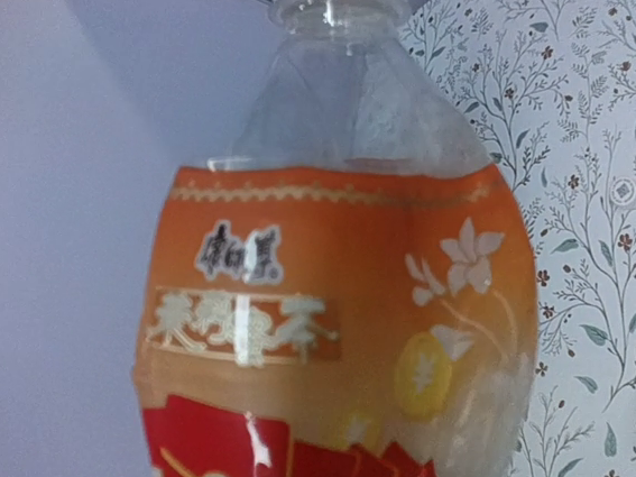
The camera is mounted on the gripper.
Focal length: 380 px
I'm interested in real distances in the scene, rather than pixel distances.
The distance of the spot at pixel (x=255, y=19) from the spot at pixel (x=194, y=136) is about 32 centimetres.
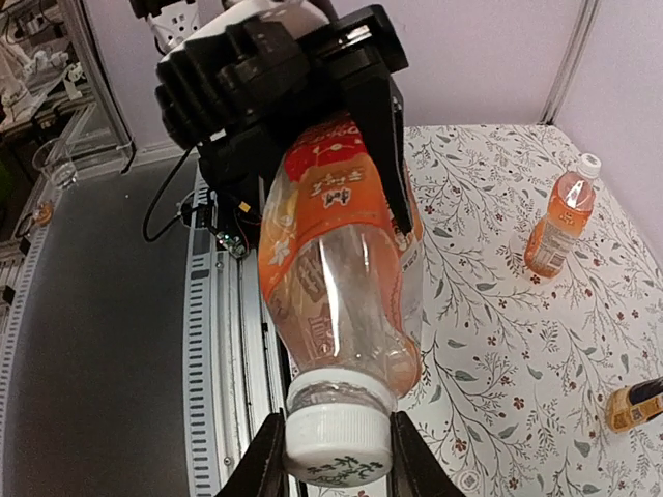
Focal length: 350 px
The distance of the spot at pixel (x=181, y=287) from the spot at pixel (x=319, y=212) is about 43 centimetres.
